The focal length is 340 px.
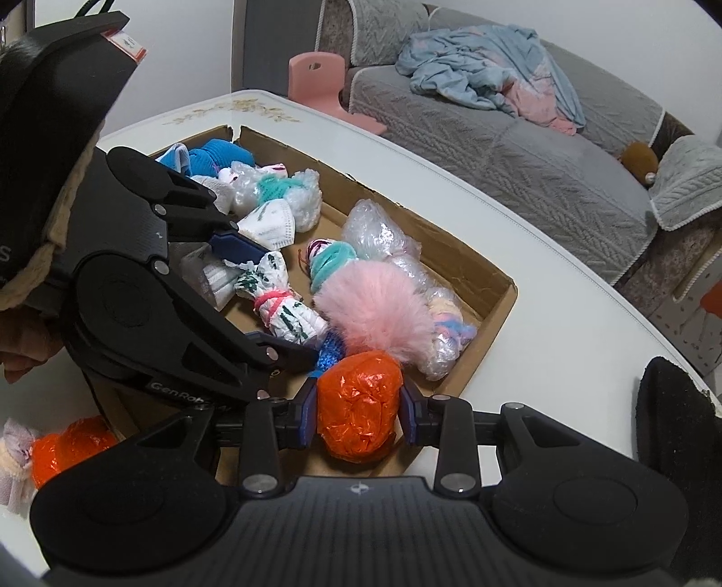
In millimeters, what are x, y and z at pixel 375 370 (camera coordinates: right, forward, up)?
(7, 128, -24)

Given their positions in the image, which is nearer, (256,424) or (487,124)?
(256,424)

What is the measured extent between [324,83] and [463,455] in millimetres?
1252

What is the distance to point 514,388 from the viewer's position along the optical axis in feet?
0.70

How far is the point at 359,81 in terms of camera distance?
1.03m

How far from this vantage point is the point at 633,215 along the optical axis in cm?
70.2

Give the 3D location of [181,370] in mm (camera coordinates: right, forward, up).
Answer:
(-57, 96, -20)

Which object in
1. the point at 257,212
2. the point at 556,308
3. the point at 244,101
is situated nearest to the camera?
the point at 257,212

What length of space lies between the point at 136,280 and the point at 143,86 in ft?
4.53

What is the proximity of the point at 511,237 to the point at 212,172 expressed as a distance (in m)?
0.30

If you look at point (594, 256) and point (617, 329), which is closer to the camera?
point (617, 329)

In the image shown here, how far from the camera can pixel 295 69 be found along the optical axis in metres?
0.86

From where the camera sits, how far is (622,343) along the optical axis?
0.848ft

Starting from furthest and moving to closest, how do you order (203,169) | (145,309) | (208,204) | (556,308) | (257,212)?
(556,308), (203,169), (257,212), (208,204), (145,309)

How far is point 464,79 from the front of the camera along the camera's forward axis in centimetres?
90.0

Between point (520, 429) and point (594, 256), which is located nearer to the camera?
point (520, 429)

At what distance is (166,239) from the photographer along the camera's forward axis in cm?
12.6

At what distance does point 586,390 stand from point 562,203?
2.759 ft

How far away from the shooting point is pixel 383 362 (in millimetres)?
133

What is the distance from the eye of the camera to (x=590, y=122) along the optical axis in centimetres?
98.7

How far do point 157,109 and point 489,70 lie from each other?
4.193 feet

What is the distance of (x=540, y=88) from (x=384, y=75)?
0.63m

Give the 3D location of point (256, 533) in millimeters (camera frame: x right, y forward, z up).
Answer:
(-16, 42, -36)
